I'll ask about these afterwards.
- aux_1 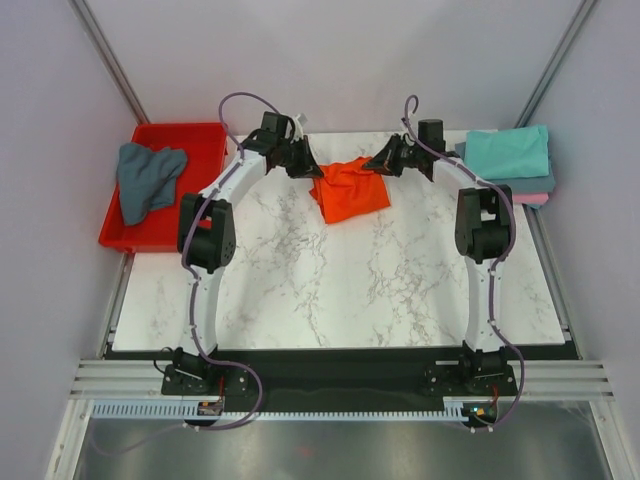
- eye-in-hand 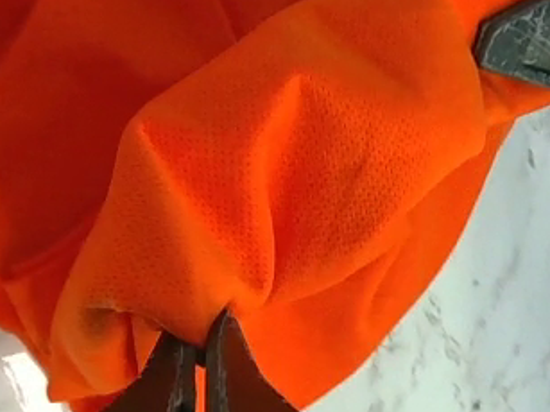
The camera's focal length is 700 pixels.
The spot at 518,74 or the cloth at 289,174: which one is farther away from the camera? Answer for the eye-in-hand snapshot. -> spot at 518,74
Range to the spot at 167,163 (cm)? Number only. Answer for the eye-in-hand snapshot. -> 13.9
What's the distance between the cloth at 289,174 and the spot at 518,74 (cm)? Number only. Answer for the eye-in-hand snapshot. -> 8.8
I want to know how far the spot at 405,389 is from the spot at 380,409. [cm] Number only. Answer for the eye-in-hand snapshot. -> 2.1
